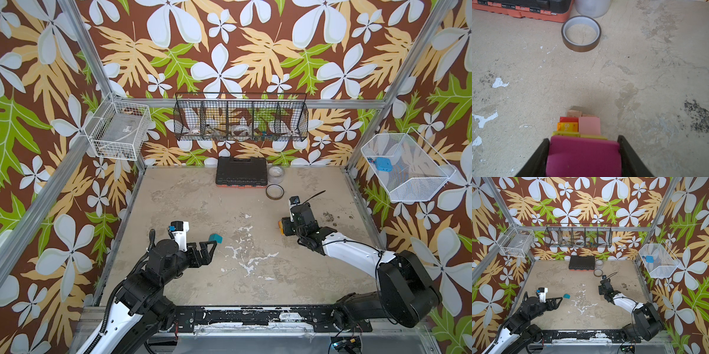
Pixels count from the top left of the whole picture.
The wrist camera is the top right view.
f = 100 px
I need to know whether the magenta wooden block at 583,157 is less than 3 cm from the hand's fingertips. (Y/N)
Y
